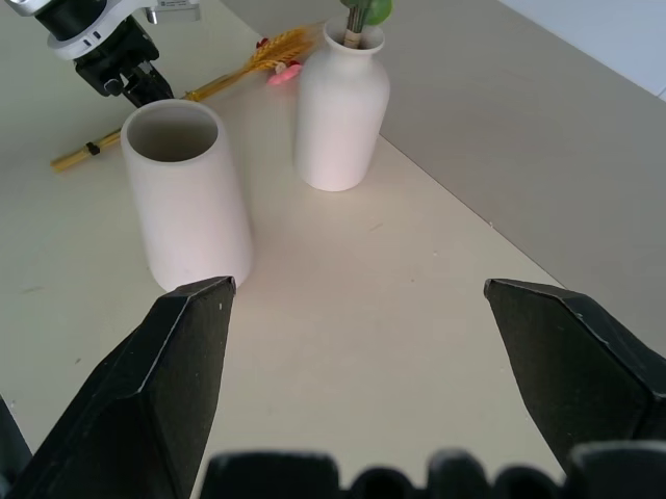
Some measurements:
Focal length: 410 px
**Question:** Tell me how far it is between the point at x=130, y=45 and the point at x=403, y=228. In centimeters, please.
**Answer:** Best guess: 27.5 centimeters.

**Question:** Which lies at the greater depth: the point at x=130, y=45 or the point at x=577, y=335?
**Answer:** The point at x=130, y=45 sits farther back.

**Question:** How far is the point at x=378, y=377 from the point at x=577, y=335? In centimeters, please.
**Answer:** Around 26.0 centimeters.

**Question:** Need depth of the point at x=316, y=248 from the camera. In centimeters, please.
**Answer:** About 37.1 centimeters.

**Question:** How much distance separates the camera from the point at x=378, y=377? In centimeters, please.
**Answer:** 31.6 centimeters, roughly.

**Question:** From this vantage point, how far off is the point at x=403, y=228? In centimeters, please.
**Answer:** That's 40.2 centimeters.

